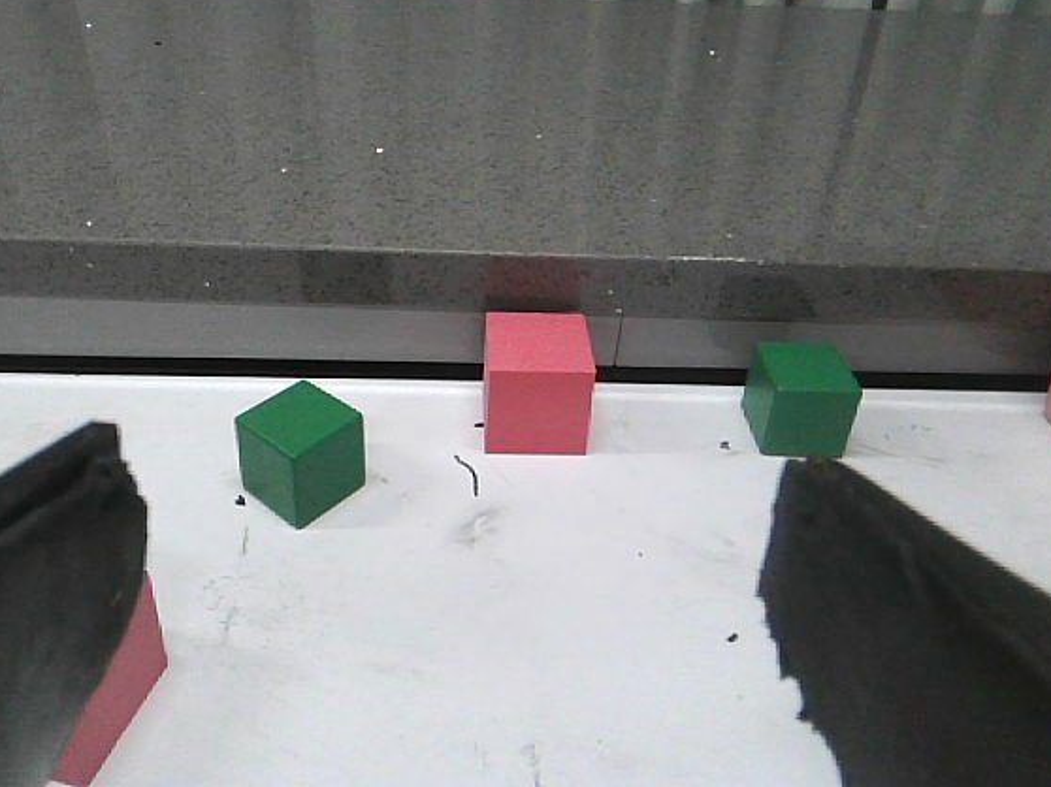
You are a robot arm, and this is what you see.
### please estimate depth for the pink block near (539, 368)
501 millimeters

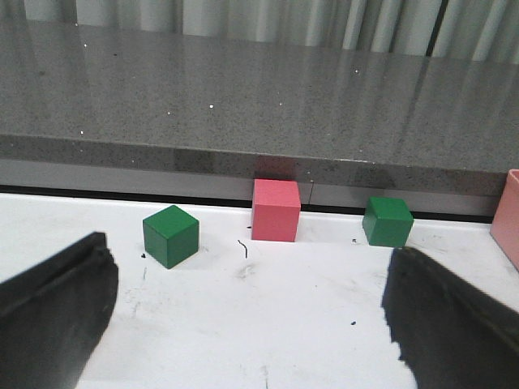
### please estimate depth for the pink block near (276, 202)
504 millimeters

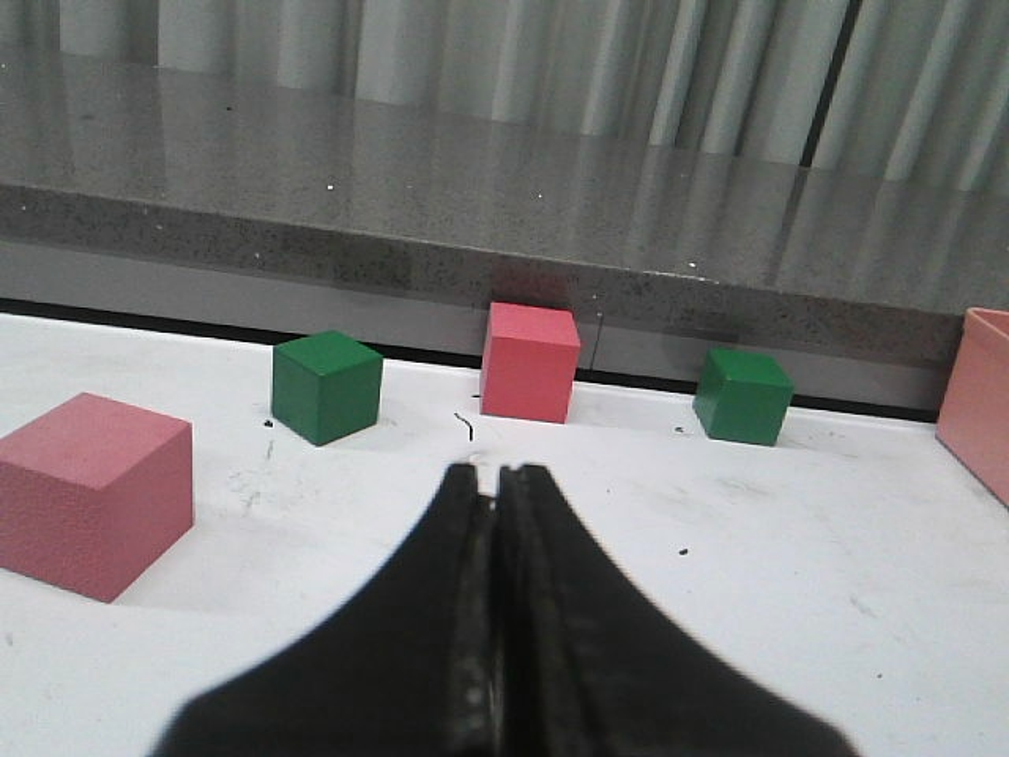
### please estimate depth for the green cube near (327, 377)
445 millimeters

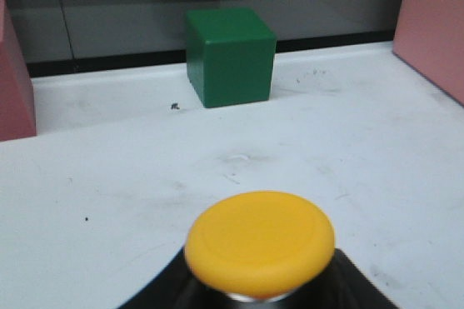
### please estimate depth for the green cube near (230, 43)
254 millimeters

